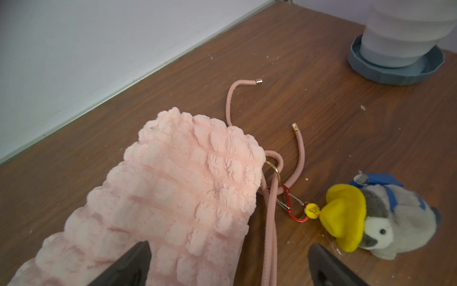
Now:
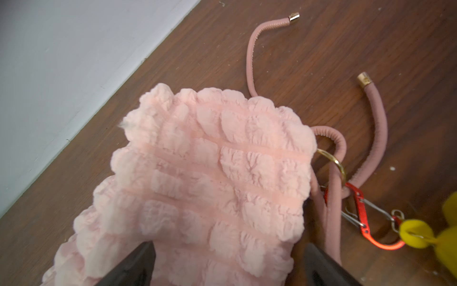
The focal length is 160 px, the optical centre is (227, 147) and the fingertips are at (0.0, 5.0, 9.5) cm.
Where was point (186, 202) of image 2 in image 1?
[183, 185]
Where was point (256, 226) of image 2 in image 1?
[228, 204]
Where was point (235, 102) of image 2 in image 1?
[219, 127]
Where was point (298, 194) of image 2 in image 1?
[254, 184]
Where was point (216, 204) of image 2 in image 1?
[201, 191]
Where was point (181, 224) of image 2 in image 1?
[179, 199]
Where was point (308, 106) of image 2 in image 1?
[264, 138]
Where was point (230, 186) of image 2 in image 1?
[211, 180]
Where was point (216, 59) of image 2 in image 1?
[203, 95]
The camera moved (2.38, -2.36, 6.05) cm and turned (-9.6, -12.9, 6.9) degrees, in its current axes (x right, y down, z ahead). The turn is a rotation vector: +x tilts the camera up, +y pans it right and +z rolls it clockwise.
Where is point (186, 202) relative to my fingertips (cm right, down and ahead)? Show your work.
In image 1: (183, 185)
Lens distortion: small
Without the rotation = (183, 185) rotated by (9.6, 12.9, -6.9) degrees = (224, 159)
Disparity in y = 159 − 202 = -43 px
Pixels from centre = 159 − 147 = 12 px
Depth = (focal length × move down − pixels from centre × move ahead) ÷ disparity = (160 × (-2.36) − 12 × 6.05) ÷ (-43) = (-377.6 − 72.6) ÷ (-43) = -450.2 ÷ (-43) = 10.5 cm
Right of the camera ≈ -2.7 cm
Down from the camera ≈ 3.4 cm
Offset = (right, down, depth) − fingertips = (-2.7, 3.4, 10.5) − (0.0, 5.0, 9.5) = (-2.7, -1.6, 1.0) cm
Between the fingers? no
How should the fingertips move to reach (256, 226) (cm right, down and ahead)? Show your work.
In image 1: (228, 204)
Lens distortion: small
Without the rotation = (228, 204) rotated by (9.6, 12.9, -6.9) degrees = (269, 174)
Disparity in y = 174 − 226 = -52 px
Pixels from centre = 174 − 147 = 27 px
Depth = (focal length × move down − pixels from centre × move ahead) ÷ disparity = (160 × (-2.36) − 27 × 6.05) ÷ (-52) = (-377.6 − 163.35) ÷ (-52) = -540.95 ÷ (-52) = 10.4 cm
Right of the camera ≈ 1.9 cm
Down from the camera ≈ 4.8 cm
Offset = (right, down, depth) − fingertips = (1.9, 4.8, 10.4) − (0.0, 5.0, 9.5) = (1.9, -0.2, 0.9) cm
Between the fingers? maybe
